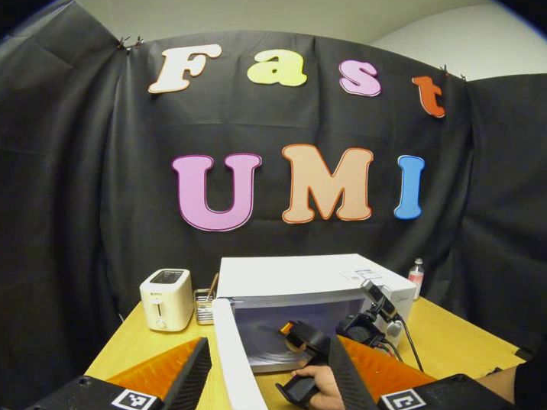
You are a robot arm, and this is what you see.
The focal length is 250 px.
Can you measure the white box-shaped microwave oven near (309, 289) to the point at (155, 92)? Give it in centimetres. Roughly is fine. 92 cm.
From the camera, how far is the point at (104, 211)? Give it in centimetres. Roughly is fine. 73 cm.
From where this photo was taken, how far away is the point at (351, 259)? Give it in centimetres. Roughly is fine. 61 cm.
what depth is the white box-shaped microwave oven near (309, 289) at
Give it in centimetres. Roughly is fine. 40 cm.
